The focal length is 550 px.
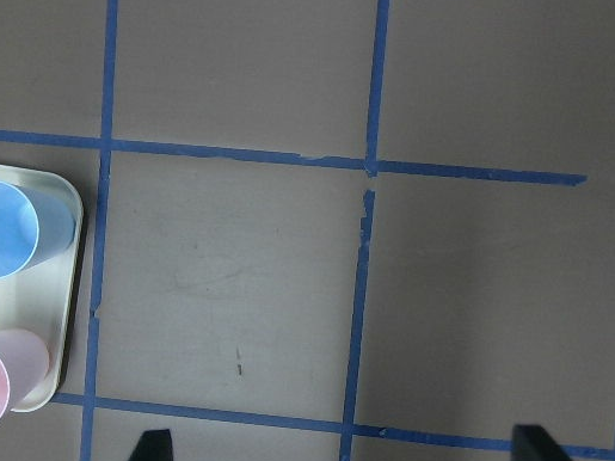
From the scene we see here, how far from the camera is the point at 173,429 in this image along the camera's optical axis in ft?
1.672

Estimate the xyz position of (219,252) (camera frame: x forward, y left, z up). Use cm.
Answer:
(50.0, 8.0, -2.0)

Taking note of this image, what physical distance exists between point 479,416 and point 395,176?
228 mm

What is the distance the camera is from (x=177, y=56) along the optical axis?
0.494 meters

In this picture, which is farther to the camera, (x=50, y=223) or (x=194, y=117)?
(x=194, y=117)

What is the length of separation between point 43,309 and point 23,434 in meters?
0.122

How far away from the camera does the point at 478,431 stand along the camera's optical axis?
49.8cm

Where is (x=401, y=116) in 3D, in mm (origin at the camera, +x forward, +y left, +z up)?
(488, -82, 100)

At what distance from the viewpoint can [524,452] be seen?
0.136 metres

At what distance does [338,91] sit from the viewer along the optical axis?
489mm

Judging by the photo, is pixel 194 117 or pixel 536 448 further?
pixel 194 117

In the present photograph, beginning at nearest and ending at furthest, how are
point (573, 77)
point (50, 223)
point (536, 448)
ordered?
point (536, 448) < point (50, 223) < point (573, 77)

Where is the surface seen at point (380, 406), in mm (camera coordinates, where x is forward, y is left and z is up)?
(500, -66, -160)

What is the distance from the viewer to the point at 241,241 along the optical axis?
0.499m

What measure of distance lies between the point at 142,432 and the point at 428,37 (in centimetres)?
44.7

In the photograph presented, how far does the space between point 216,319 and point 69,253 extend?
0.147 metres

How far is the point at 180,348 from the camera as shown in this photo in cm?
50.6

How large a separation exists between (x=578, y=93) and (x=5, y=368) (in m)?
0.524

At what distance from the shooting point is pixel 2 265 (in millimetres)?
456

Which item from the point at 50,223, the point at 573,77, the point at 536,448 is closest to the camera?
the point at 536,448

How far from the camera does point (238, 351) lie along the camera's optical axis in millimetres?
504

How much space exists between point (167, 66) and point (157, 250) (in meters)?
0.165
